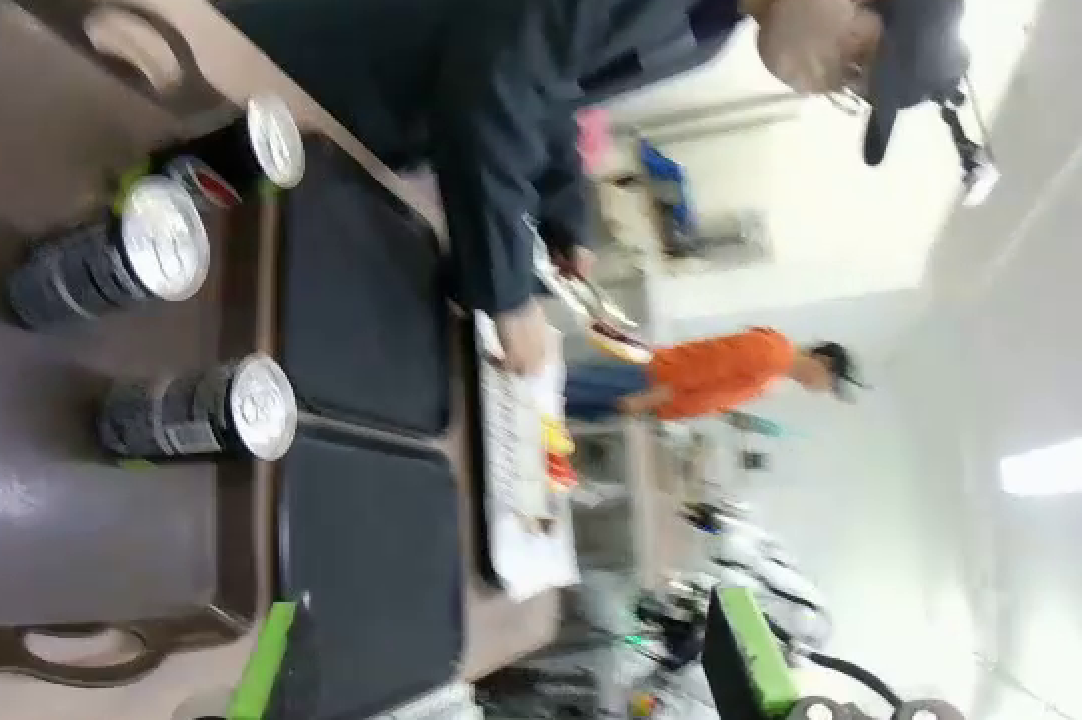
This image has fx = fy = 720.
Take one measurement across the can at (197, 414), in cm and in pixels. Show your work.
True size ≈ 4.4 cm
Opposite edges: (197, 371), (197, 455)
Size in the image = 455 − 371 = 84 px
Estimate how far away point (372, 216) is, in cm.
74.8
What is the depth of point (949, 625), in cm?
292.3
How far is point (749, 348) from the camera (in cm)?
258.7
